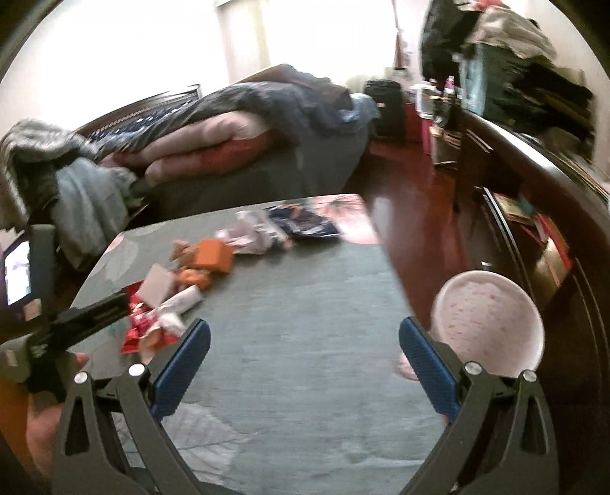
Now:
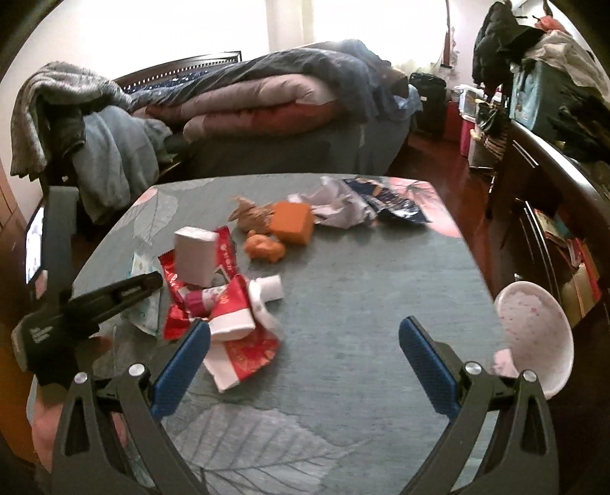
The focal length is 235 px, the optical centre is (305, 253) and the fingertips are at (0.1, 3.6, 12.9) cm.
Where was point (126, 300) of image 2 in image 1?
[99, 323]
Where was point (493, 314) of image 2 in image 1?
[404, 313]
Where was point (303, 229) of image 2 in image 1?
[218, 261]
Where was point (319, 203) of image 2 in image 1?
[239, 235]
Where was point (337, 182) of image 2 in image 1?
[256, 213]
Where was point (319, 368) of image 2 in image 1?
[228, 371]
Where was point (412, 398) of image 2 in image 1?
[303, 395]
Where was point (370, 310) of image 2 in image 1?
[272, 322]
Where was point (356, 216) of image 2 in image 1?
[265, 243]
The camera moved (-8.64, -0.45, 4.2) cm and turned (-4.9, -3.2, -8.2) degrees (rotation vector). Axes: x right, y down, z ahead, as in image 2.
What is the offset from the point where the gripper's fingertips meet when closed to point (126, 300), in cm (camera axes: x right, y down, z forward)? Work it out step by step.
Match in image 1: (99, 323)
Lens distortion: too large to triangulate
Depth by eye ≈ 12.1 cm
Right of the camera ≈ -12.0 cm
Down from the camera ≈ 3.2 cm
Offset = (right, down, depth) - fingertips = (-12.0, 3.2, 12.1) - (0.1, 3.6, 12.9) = (-12.1, -0.4, -0.8) cm
Between the fingers? no
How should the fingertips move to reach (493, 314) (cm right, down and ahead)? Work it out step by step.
Match in image 1: (404, 313)
Lens distortion: too large to triangulate
Depth by eye ≈ 17.6 cm
Right of the camera ≈ 19.1 cm
Down from the camera ≈ 6.3 cm
Offset = (right, down, depth) - fingertips = (19.1, 6.3, 17.6) - (0.1, 3.6, 12.9) = (19.0, 2.7, 4.7) cm
Between the fingers? no
